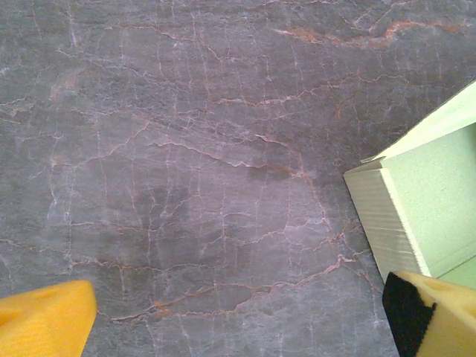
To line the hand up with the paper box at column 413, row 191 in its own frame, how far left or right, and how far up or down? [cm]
right by 13.5 centimeters / down by 3.4 centimeters

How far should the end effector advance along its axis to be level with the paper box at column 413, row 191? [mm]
129 millimeters

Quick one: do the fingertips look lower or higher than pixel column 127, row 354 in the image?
higher

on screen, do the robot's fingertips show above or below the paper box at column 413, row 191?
below

